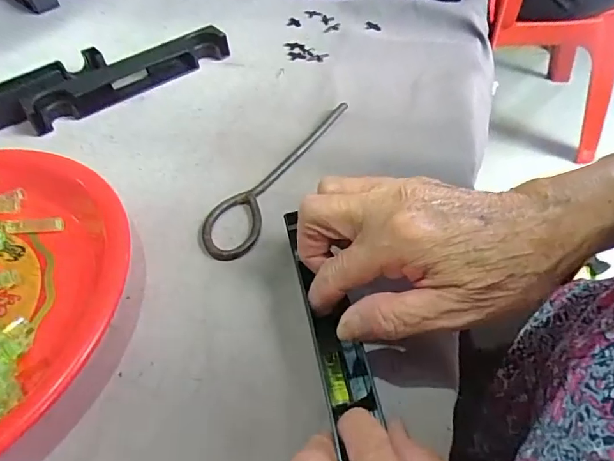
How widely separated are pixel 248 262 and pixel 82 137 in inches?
8.37

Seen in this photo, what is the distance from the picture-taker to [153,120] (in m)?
0.42

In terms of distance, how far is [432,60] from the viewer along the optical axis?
1.486 ft

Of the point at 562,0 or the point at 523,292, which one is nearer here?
the point at 523,292

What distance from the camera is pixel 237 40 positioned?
1.607 feet

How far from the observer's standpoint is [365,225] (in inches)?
9.29

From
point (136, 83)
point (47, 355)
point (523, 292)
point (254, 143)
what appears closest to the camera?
point (523, 292)

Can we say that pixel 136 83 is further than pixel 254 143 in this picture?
Yes

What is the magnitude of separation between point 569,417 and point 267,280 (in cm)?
19.2

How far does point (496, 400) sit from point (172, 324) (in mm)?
242

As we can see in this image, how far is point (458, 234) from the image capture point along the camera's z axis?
0.22 metres

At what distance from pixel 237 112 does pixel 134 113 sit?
0.306ft

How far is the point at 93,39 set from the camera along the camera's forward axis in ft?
1.81

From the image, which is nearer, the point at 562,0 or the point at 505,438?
the point at 505,438

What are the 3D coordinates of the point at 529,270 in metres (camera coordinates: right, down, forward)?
(0.099, 0.018, 0.213)

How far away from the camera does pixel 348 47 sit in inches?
19.07

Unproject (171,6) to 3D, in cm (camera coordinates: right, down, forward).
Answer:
(-16.0, -26.4, 56.4)

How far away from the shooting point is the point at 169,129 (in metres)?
0.41

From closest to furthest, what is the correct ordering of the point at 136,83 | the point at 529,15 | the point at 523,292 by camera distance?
the point at 523,292 < the point at 136,83 < the point at 529,15

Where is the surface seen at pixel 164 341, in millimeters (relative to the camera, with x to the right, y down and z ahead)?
(-83, 65, 280)

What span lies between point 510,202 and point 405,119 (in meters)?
0.19

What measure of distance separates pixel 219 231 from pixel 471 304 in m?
0.18

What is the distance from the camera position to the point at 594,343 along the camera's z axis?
0.987 ft
